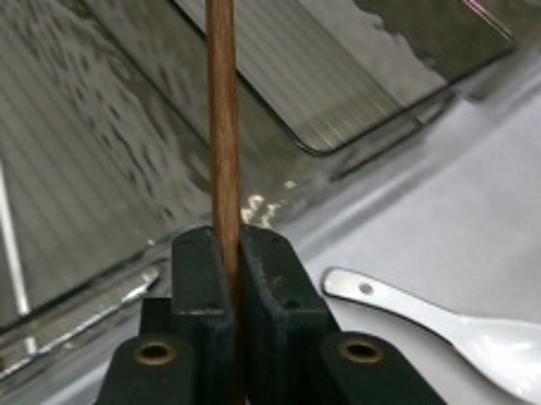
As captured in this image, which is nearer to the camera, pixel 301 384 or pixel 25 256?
pixel 301 384

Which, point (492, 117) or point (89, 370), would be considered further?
point (492, 117)

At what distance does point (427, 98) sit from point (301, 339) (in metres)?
0.195

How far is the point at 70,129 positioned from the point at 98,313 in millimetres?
122

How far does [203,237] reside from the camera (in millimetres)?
106

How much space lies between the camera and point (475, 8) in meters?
0.298

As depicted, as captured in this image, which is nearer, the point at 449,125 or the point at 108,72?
the point at 108,72

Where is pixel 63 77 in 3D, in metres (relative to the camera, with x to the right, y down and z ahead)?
(-0.116, -0.071, 0.280)

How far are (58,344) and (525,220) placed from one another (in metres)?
0.283

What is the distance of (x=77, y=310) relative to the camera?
16.5cm

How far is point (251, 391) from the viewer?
3.43 inches

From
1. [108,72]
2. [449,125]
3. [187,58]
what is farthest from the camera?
[449,125]

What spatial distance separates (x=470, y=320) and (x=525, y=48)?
6.90 inches

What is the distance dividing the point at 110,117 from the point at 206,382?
0.226 metres

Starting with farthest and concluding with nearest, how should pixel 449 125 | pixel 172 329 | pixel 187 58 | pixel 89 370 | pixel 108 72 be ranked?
1. pixel 449 125
2. pixel 108 72
3. pixel 187 58
4. pixel 89 370
5. pixel 172 329

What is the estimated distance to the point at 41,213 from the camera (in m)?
0.237

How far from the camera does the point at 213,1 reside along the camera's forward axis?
11.2 cm

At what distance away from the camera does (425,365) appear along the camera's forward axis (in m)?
0.267

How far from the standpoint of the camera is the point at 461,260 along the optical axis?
1.013 ft

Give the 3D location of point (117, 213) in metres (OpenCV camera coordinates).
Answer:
(-0.076, 0.005, 0.251)

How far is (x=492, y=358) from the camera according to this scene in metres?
0.268

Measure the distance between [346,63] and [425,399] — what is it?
0.321 metres

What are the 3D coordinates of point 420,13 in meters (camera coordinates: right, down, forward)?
(0.083, -0.108, 0.320)
